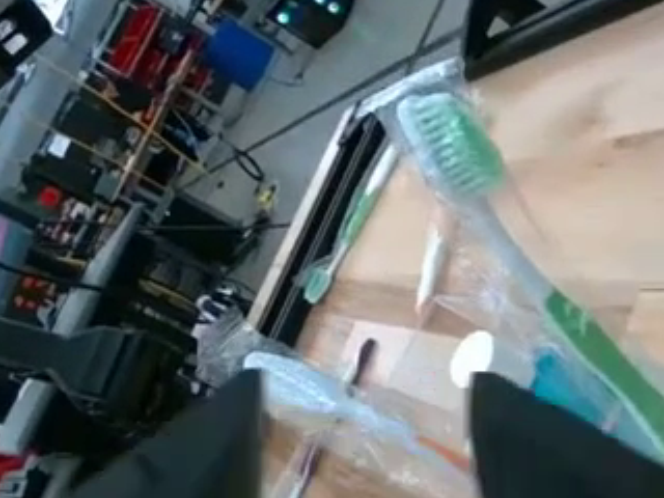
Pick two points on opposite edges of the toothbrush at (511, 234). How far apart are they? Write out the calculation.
True size ≈ 12.3 cm
Edge pixels: (416, 96), (660, 449)
Size in the image = √((660 − 416)² + (449 − 96)²) = 429 px
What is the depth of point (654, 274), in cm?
31.2
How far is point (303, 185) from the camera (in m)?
3.815
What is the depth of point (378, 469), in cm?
43.4
